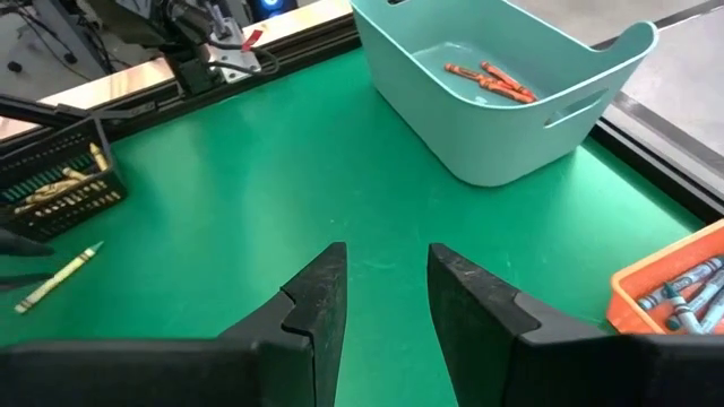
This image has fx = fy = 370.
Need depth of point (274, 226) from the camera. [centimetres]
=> 37.3 centimetres.
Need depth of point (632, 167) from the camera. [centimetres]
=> 35.7 centimetres.
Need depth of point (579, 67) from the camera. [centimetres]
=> 36.8 centimetres.
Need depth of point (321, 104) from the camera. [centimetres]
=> 48.1 centimetres.
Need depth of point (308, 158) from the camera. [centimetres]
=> 42.4 centimetres.
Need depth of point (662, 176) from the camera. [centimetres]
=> 33.5 centimetres.
